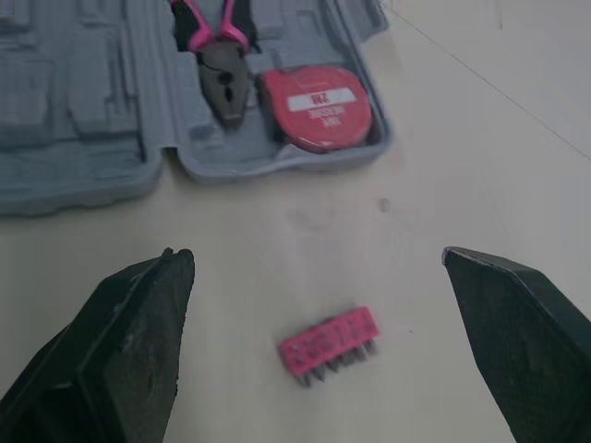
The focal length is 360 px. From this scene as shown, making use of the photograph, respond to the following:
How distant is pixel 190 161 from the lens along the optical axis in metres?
0.180

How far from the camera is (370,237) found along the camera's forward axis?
20.2 cm

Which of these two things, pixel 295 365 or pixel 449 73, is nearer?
pixel 295 365

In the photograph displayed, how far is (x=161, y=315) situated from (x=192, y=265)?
0.028 meters

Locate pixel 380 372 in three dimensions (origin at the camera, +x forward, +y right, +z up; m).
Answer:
(0.173, 0.040, -0.071)

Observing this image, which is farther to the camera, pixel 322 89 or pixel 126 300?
pixel 322 89

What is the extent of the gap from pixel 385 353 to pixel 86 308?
0.484ft

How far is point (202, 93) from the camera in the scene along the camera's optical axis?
0.666 ft

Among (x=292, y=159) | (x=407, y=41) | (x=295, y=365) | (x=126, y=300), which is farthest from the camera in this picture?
(x=407, y=41)

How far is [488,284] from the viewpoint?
0.254 feet

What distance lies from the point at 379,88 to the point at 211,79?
11.3 cm

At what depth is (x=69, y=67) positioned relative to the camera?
0.186 metres

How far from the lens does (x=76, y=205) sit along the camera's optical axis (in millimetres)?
174

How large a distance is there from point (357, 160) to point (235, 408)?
137 mm

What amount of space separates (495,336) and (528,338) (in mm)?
11

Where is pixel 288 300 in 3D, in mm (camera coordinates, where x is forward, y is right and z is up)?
(180, -4, -38)

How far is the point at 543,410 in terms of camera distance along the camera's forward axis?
63 millimetres

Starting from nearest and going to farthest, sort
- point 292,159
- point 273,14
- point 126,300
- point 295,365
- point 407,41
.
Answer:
1. point 126,300
2. point 295,365
3. point 292,159
4. point 273,14
5. point 407,41

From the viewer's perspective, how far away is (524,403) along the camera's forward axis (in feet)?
0.221

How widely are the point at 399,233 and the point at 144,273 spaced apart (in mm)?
160

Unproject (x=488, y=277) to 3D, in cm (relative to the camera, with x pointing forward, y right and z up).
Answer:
(7.7, 4.1, -1.1)

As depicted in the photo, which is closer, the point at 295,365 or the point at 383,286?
the point at 295,365

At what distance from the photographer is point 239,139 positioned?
0.663 ft
